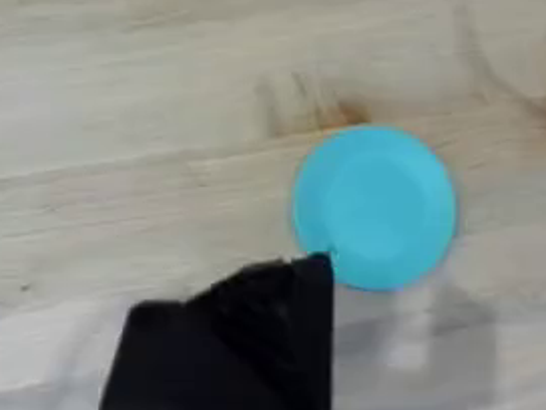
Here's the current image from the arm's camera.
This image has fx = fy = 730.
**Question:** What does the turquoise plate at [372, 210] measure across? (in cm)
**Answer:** 11.6 cm.

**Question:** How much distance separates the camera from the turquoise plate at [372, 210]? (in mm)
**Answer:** 512 mm.

